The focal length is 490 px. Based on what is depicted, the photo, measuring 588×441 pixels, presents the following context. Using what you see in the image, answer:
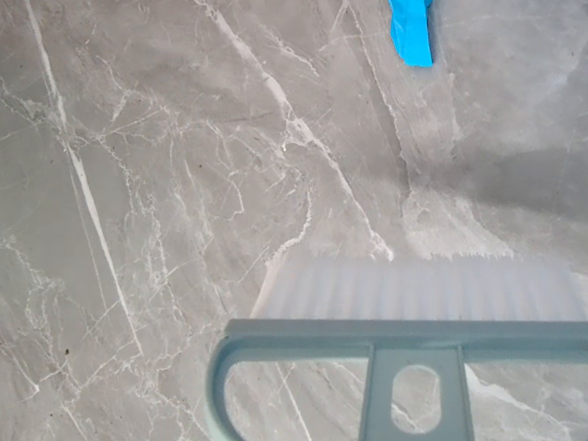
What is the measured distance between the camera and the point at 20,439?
312 millimetres

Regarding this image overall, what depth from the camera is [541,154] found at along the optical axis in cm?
19.6

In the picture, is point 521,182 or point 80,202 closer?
point 521,182

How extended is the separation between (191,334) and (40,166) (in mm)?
155

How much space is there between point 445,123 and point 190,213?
0.475ft

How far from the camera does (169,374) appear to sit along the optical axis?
0.272 meters

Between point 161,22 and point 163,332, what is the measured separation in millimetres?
173

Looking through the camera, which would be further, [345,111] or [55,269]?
[55,269]

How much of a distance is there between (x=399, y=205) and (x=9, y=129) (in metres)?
0.272

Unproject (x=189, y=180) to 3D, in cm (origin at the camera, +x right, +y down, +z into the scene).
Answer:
(-5.3, -2.1, 29.0)

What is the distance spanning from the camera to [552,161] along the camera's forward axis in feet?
0.632

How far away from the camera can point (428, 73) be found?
0.755 ft

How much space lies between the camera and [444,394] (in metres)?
0.098

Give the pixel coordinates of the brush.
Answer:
[421,323]

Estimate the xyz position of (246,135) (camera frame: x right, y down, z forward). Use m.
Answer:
(-0.022, -0.043, 0.277)

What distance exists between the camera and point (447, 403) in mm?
96

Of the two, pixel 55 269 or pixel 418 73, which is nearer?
pixel 418 73

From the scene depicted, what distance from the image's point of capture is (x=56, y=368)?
310 mm
